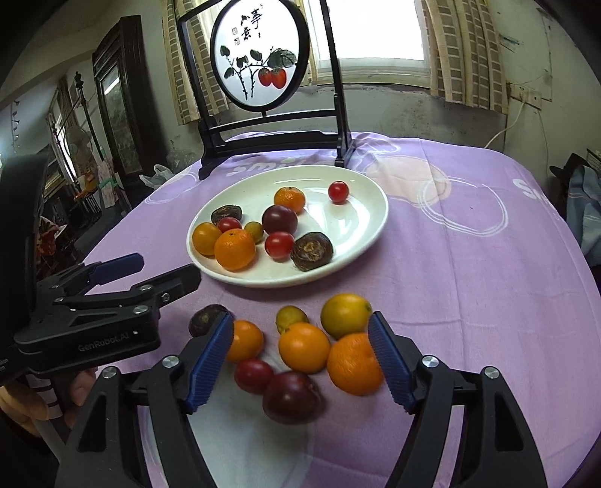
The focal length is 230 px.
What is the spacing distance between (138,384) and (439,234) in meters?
0.30

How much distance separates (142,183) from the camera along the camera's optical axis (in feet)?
4.32

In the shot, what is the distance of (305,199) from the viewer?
13.14 inches

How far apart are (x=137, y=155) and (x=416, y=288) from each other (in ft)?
5.73

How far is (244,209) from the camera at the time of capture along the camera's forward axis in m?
0.34

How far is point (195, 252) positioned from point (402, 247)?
0.776ft

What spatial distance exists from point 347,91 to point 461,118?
522 mm

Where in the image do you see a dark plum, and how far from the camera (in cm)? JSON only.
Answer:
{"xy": [291, 397], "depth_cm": 12.3}

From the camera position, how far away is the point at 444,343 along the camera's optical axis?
0.513 feet

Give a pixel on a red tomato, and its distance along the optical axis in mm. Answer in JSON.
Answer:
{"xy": [254, 375], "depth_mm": 146}

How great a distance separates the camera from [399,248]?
0.794 ft

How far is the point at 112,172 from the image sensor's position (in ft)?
4.17

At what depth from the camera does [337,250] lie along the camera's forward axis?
0.804 feet

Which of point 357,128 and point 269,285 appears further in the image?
point 357,128

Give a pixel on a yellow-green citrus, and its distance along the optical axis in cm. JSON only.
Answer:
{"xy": [346, 315], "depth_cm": 16.4}

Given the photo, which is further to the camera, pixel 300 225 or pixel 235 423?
pixel 300 225

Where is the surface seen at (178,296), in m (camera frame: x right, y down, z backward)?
(-0.073, 0.024, -0.122)

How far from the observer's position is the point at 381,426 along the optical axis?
0.12 metres

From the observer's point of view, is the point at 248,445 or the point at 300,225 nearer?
the point at 248,445

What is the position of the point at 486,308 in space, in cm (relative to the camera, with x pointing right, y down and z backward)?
(17.5, 5.0, -16.4)
